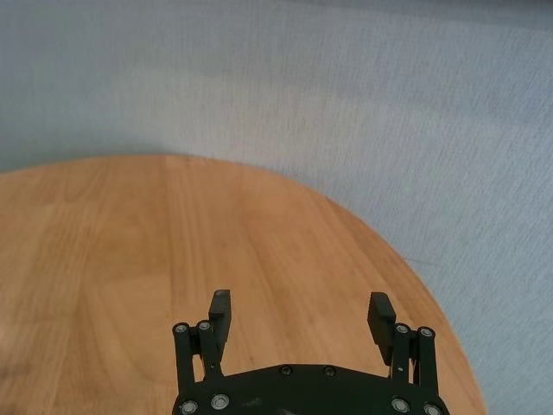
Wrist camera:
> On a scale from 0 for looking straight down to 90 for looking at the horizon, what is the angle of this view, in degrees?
54 degrees
